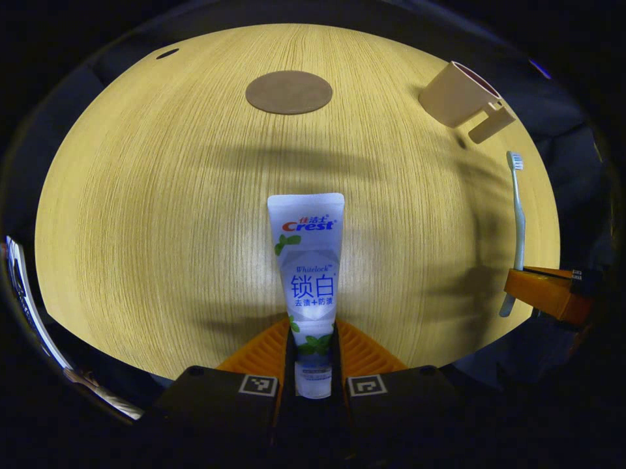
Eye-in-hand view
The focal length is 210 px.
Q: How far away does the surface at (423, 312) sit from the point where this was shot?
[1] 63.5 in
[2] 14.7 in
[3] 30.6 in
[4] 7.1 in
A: [4] 7.1 in
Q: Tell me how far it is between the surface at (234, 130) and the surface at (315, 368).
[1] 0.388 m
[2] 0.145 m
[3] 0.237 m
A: [3] 0.237 m
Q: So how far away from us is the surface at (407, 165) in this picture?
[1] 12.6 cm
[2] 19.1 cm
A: [2] 19.1 cm
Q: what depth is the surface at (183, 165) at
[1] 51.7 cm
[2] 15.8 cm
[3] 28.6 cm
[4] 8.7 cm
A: [2] 15.8 cm
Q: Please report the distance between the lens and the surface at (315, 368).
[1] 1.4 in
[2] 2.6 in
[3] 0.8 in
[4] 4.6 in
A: [4] 4.6 in
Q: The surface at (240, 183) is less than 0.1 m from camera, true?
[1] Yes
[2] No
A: [2] No
